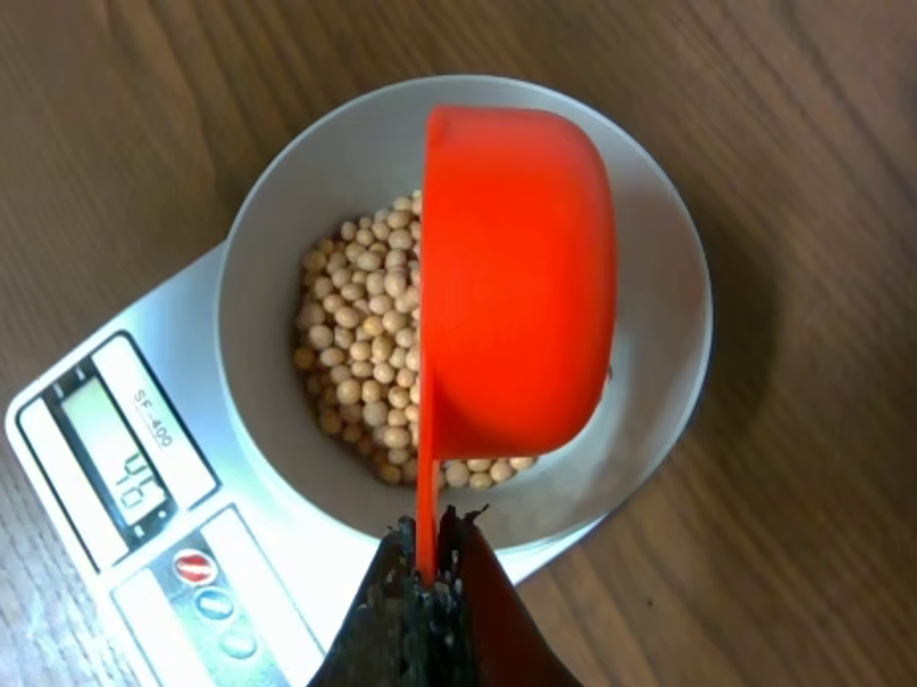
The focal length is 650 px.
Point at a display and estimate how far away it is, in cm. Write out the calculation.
Location: (123, 466)
Endpoints: (77, 390), (148, 512)
Span in the image = sqrt((148 - 77)^2 + (512 - 390)^2) = 141 px
Actual span ≈ 5.1 cm
Distance from the camera = focal length * actual span / span in the image = 650 * 5.1 / 141 = 23.5 cm
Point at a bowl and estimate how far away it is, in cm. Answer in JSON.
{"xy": [347, 167], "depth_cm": 17.9}
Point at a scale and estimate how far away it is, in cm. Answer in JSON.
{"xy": [224, 573], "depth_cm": 21.3}
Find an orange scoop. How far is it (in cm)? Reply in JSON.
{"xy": [519, 264], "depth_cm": 9.2}
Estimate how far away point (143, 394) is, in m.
0.22
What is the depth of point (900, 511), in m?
0.22
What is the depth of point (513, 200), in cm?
9.4
